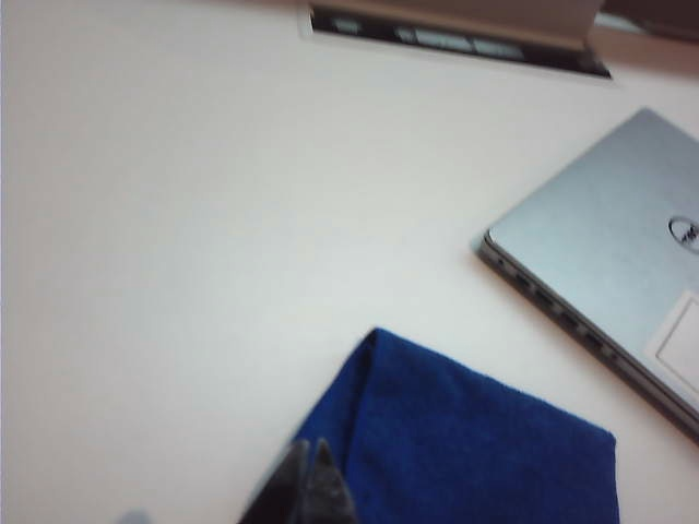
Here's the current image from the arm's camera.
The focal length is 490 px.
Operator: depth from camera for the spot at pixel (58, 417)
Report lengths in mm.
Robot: About 243 millimeters.
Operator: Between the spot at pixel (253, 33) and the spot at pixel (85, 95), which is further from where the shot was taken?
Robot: The spot at pixel (253, 33).
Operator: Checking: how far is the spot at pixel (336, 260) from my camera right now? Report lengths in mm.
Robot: About 343 millimeters.
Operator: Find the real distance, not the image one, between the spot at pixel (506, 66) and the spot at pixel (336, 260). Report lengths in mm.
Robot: About 374 millimeters.
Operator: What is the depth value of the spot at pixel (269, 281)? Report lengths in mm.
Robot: About 320 millimeters.
